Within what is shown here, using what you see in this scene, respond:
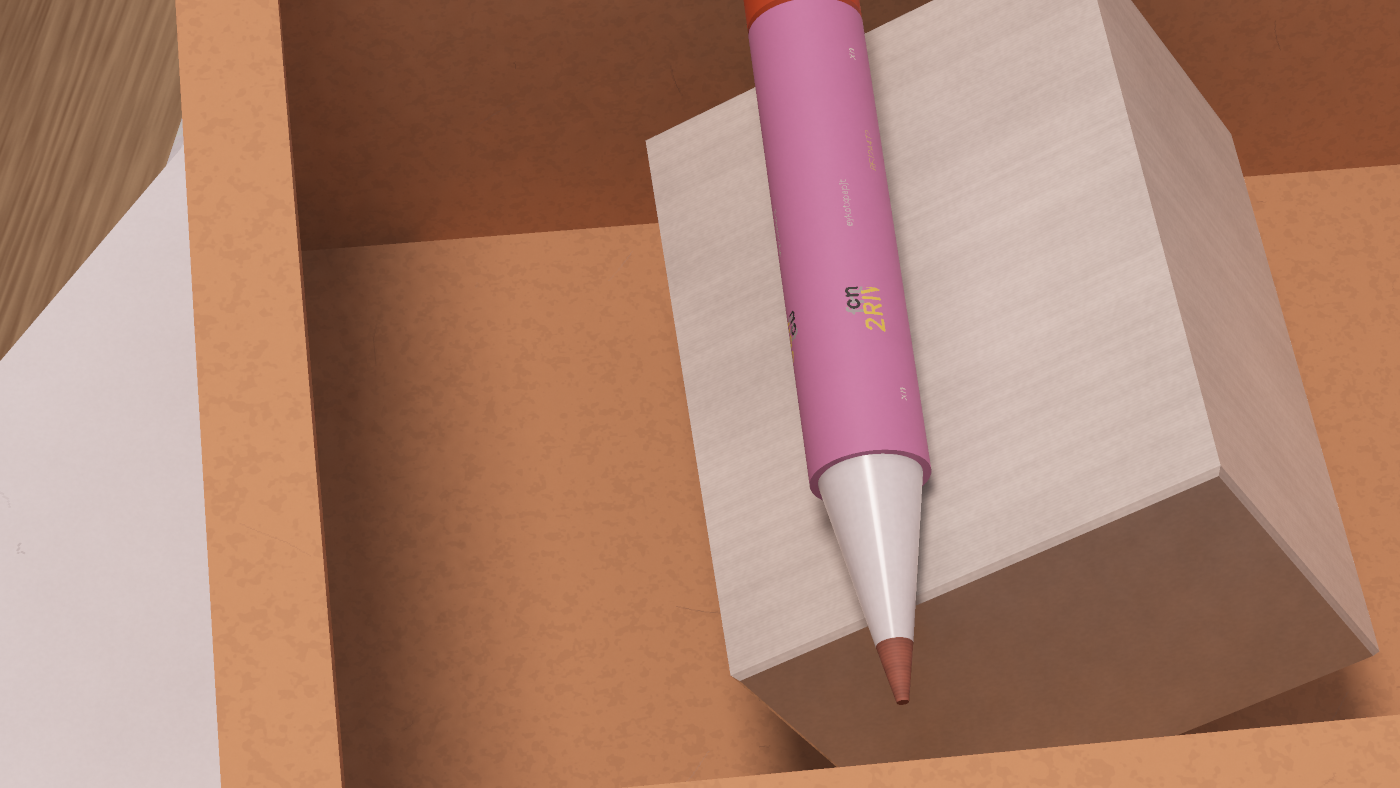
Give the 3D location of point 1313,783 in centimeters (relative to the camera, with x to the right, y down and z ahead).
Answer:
(6.4, 4.1, 39.1)

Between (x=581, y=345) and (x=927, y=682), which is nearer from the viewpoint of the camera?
(x=927, y=682)

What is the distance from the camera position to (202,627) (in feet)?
1.78

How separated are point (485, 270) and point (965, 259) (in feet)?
0.36

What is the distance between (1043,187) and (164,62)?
116.8 cm

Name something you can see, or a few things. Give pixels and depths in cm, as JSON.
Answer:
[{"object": "box", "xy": [1047, 403], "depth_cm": 47.9}]

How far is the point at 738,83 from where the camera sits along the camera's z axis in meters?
0.57

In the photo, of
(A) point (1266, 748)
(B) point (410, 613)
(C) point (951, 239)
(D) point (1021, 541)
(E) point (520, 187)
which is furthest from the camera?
(E) point (520, 187)

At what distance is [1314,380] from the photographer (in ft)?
1.88

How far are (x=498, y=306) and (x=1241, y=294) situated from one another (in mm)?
124

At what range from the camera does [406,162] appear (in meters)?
0.57

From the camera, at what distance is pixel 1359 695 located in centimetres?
53.9

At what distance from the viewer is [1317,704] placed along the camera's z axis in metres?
0.54

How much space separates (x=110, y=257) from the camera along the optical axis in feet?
1.92

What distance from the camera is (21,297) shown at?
154.2 centimetres

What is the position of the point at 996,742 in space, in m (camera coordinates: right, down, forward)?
(0.040, 0.047, 0.503)

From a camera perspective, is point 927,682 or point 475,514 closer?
point 927,682

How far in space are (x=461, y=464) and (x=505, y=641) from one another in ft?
0.11
